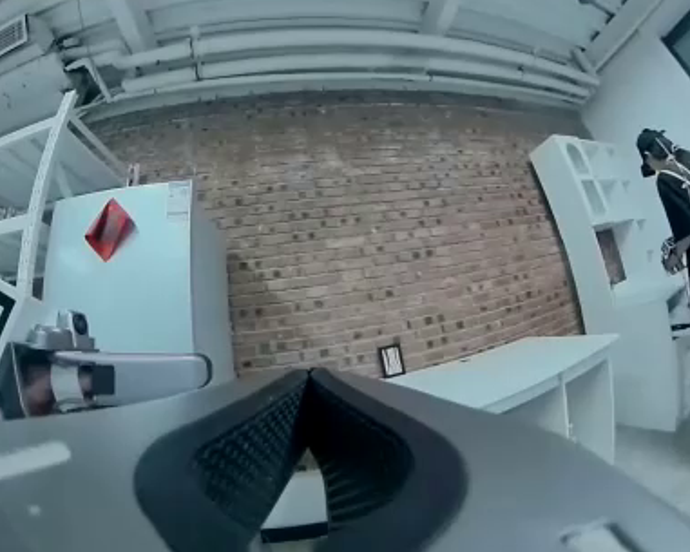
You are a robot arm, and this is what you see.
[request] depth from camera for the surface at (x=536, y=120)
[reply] 77.5in.
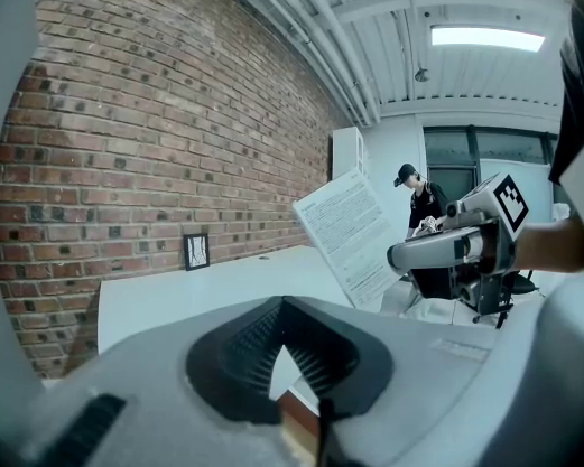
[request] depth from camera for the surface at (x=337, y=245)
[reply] 6.7in.
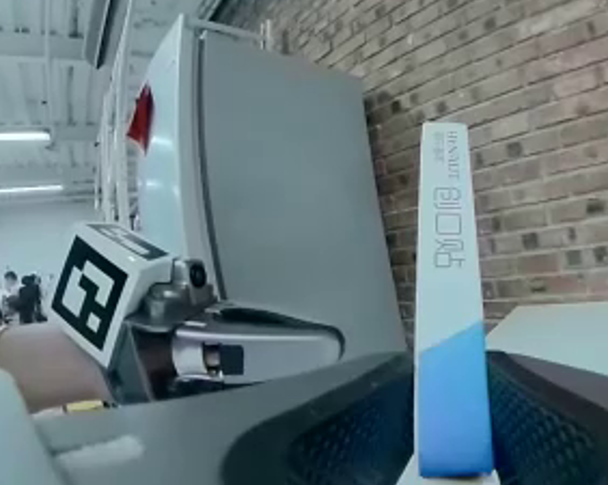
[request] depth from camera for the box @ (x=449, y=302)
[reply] 4.1in.
